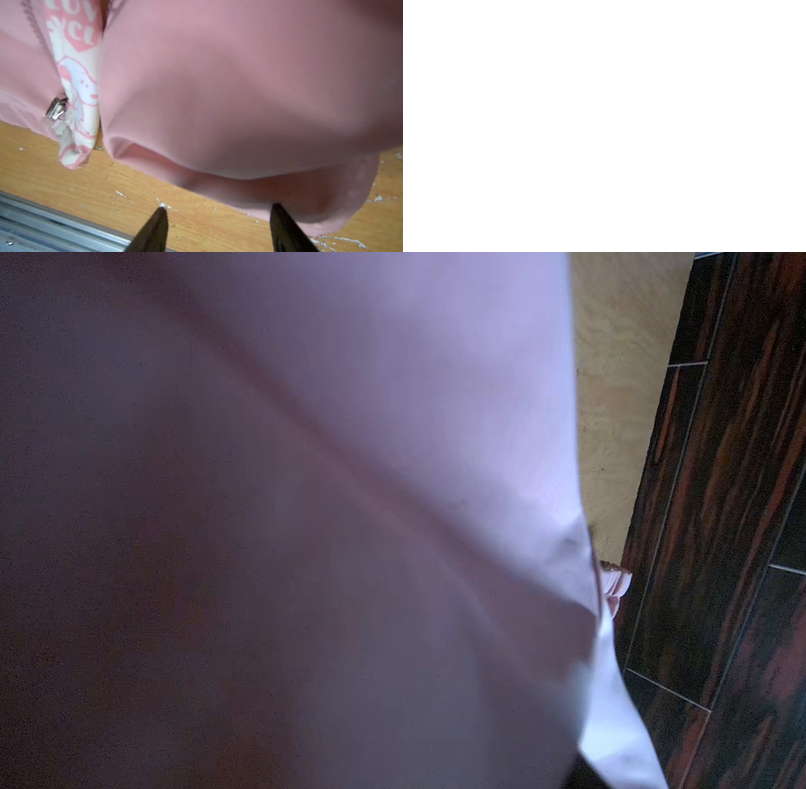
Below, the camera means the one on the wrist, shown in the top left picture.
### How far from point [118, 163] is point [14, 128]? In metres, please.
0.112 m.

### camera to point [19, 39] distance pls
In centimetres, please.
11.0 cm.

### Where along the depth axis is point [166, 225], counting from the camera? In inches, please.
4.0 in.

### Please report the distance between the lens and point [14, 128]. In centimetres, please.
19.0 cm.

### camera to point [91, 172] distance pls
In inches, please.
7.3 in.

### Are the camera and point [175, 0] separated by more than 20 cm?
No.

